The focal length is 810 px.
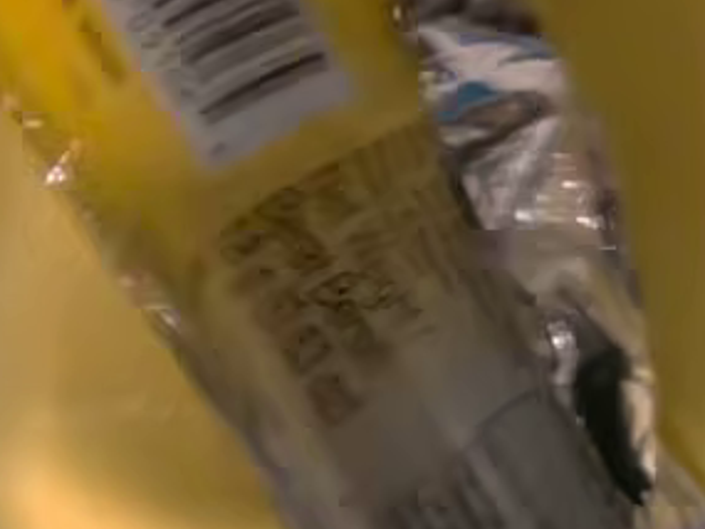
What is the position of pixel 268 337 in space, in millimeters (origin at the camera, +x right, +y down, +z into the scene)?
(-7, 7, 73)

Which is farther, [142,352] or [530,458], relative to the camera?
[142,352]

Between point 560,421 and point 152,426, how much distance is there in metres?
0.06

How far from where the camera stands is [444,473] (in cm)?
7.3

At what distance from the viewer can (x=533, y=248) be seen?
0.07 m

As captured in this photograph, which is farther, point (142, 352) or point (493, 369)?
point (142, 352)

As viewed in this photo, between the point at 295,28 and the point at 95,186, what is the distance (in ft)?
0.07

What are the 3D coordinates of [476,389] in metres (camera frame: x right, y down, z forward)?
(0.011, 0.011, 0.072)

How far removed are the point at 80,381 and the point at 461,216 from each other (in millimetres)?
64

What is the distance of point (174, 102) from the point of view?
0.233 feet

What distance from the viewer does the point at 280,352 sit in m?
0.07

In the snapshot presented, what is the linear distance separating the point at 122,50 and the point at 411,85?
0.077 ft

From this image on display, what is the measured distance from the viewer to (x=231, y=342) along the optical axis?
0.07 metres

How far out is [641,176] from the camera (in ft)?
0.32

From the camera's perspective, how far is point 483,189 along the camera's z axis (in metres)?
0.07

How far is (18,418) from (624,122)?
0.09 meters

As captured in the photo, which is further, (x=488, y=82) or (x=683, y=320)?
(x=683, y=320)

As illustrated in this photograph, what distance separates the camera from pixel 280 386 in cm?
7.4

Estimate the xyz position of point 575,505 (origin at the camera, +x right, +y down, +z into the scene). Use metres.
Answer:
(0.021, 0.023, 0.073)

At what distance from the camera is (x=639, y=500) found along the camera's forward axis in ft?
0.25
